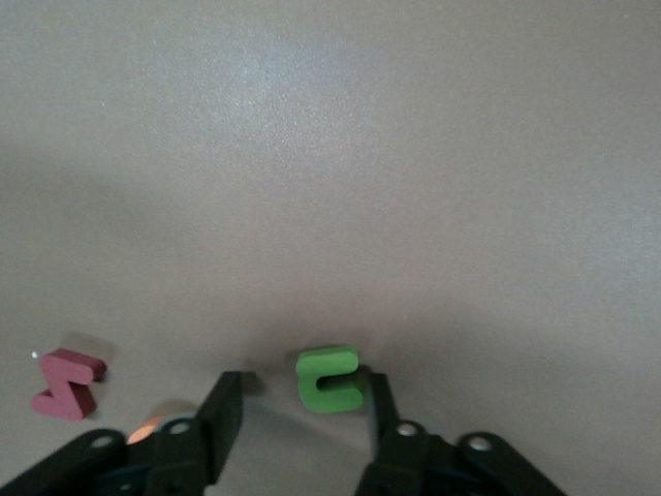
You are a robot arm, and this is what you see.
Query: Can you tell how far the dark red letter at <67, 384> is from the camera? A rough figure will do.
Result: 156 mm
Query: Let me check the distance from the dark red letter at <67, 384> to the surface at <188, 181>. A rough figure will do.
Result: 93 mm
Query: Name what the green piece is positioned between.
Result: The two black gripper fingers.
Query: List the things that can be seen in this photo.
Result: A green letter-shaped piece, a reddish letter-shaped piece, a partly hidden orange object and two black gripper fingers on a plain greyish surface.
Query: Which one is closer up, the surface at <375, 440> or the surface at <188, 181>?
Result: the surface at <375, 440>
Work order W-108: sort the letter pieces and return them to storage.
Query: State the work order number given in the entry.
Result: The work order number is W-108.
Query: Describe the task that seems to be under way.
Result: The gripper appears to be picking up or placing a green letter-shaped piece.
